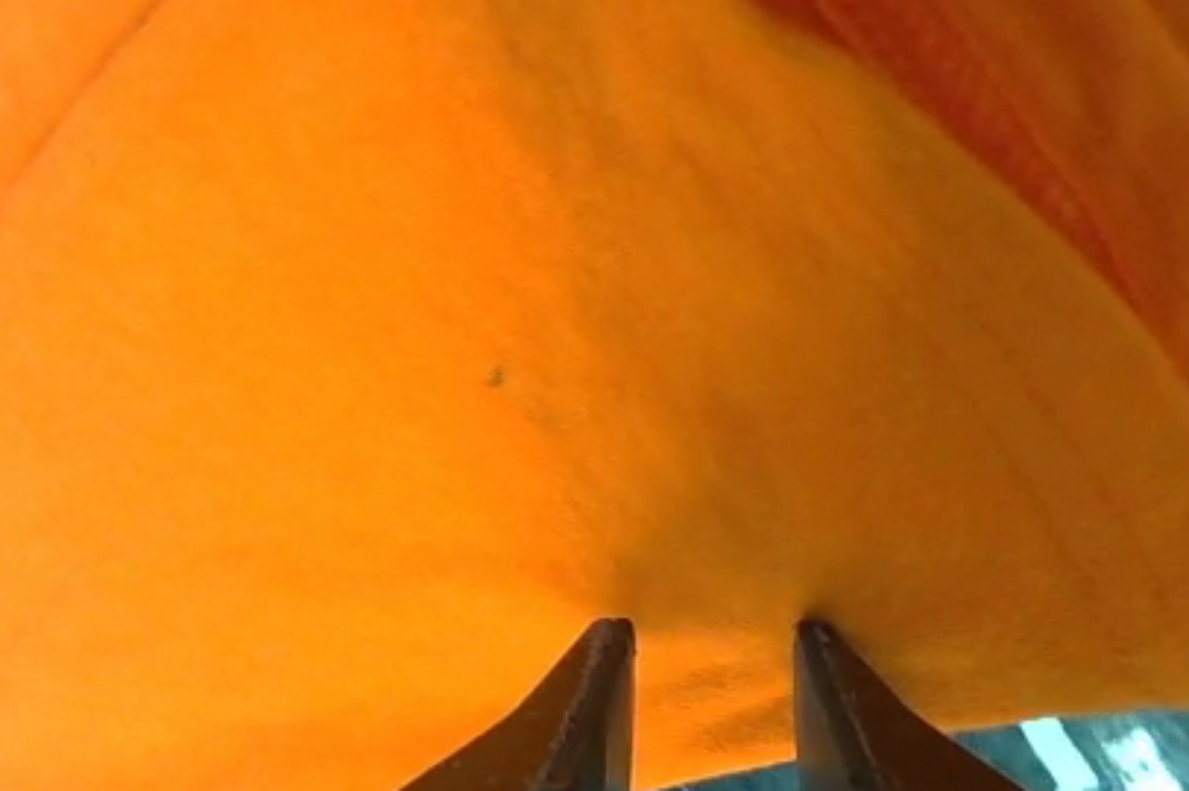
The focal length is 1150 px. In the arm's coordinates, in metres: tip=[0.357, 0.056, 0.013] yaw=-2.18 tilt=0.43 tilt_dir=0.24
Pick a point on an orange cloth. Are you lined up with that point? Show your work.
Orange cloth: pixel (379, 238)
Where the gripper would land: (715, 646)
Offset right in the image ≈ -0.039 m
Offset up in the image ≈ 0.051 m
Image right, in the arm's axes = (cos(yaw), sin(yaw)) = (cos(-2.18), sin(-2.18)) = (-0.572, -0.820)
Image up, in the arm's axes = (-sin(yaw), cos(yaw)) = (0.820, -0.572)
Move = offset right × image right + offset up × image up = -0.039 × (-0.572, -0.820) + 0.051 × (0.820, -0.572) = (0.064, 0.003) m
Target = tip + move = (0.357, 0.056) + (0.064, 0.003) = (0.421, 0.059) m
Length of the move = √(0.064² + 0.003²) = 0.064 m
Lined up (within 0.02 m)? 0.064 ≥ 0.02, so no
